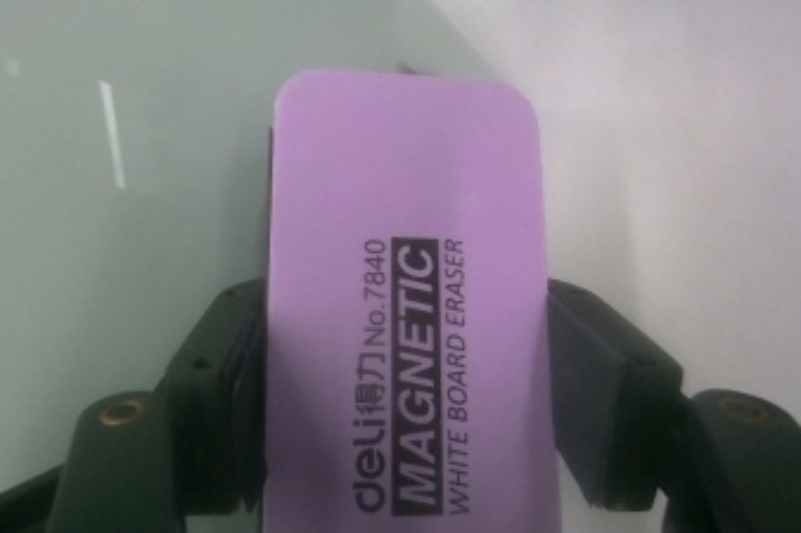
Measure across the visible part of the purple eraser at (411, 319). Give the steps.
True size ≈ 4.4 cm
Endpoints: (268, 319), (543, 319)
Size in pixels = 543 − 268 = 275 px
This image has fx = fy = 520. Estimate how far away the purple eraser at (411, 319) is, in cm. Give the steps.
Depth = focal length × true size / size in pixels = 520 × 4.4 / 275 = 8.3 cm
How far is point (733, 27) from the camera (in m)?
0.20
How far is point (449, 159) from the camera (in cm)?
8.5
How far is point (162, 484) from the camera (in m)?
0.05
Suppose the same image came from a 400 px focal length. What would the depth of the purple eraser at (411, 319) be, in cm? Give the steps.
Depth = focal length × true size / size in pixels = 400 × 4.4 / 275 = 6.4 cm
